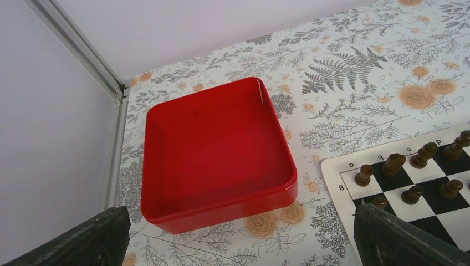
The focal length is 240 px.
the dark corner square near 443,206 offset from fingertips along pointing direction ... 13.3 cm.
the red tray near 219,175 lateral side vs the fingertips ... Left.
distance camera to the red tray ... 33.8 cm.
the dark corner square near 443,206 lateral displacement from the jaws ... Right 22.3 cm.
